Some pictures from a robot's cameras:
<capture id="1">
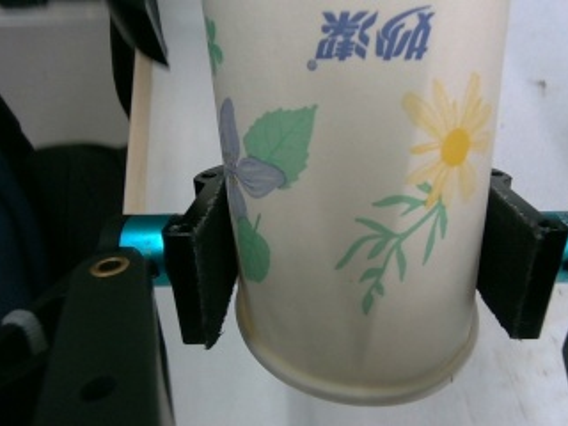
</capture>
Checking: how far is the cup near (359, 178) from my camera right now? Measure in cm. 6.8 centimetres.
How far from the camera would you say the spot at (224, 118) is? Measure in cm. 7.8 centimetres.
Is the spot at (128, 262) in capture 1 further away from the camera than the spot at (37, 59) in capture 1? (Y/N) N.
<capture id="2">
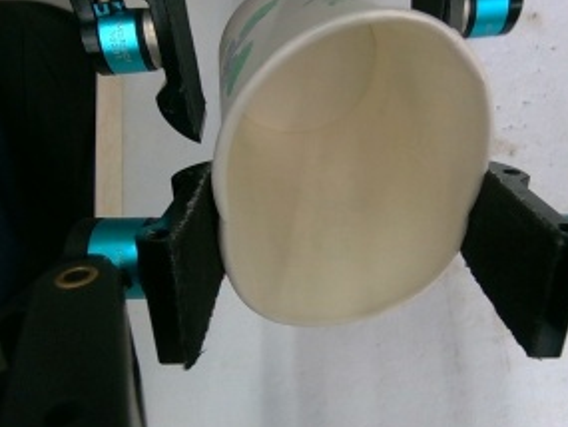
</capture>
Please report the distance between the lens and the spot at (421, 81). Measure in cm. 10.0 centimetres.
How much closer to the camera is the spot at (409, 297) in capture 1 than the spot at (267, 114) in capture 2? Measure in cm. 6.7 centimetres.
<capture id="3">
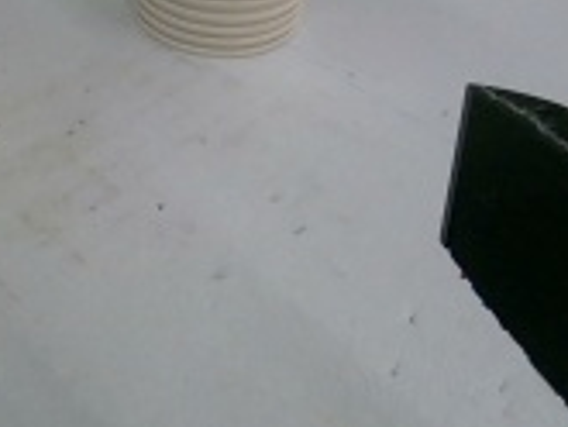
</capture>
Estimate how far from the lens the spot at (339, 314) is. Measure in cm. 22.1 centimetres.
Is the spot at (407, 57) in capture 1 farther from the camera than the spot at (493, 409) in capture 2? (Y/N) N.
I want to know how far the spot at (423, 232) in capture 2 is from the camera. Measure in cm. 10.6 centimetres.
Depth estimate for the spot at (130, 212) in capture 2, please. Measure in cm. 19.7 centimetres.
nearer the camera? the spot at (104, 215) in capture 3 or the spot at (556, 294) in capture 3 The spot at (556, 294) in capture 3.
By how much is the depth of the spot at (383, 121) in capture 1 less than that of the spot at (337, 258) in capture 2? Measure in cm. 4.4 centimetres.
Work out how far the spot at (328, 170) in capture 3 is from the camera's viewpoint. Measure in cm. 26.2 centimetres.
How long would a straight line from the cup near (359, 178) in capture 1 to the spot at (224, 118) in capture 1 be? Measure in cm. 3.0 centimetres.
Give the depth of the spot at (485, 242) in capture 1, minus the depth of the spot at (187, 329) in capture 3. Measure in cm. -11.7 centimetres.
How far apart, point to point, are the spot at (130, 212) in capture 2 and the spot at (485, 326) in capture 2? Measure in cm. 16.7 centimetres.
